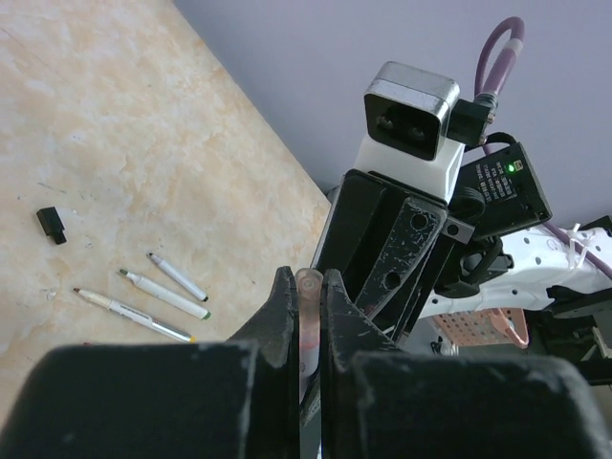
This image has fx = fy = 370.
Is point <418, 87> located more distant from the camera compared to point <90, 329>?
no
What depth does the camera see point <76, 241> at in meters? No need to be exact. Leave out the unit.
0.35
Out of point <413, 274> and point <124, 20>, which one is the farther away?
point <124, 20>
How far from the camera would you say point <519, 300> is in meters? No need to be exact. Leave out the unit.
0.46
